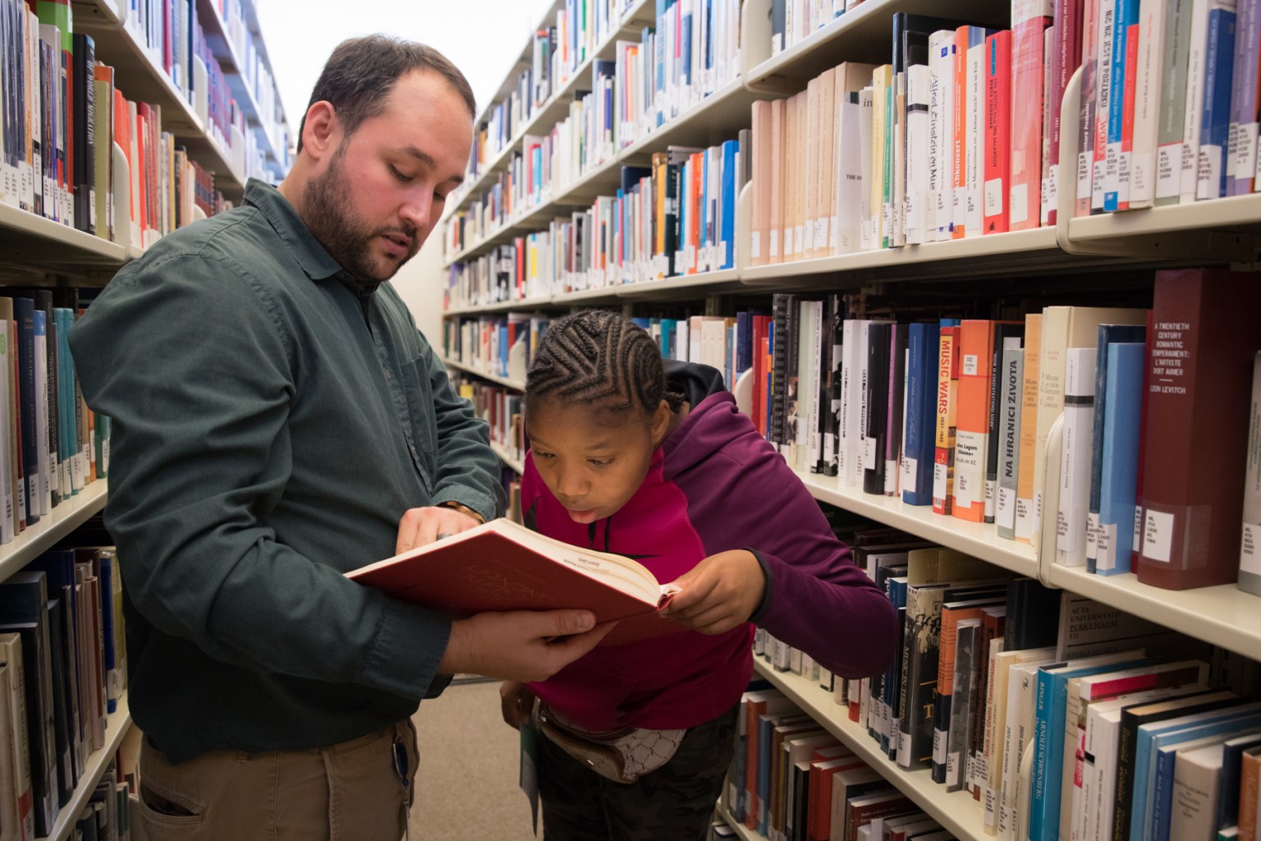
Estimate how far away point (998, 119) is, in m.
1.13
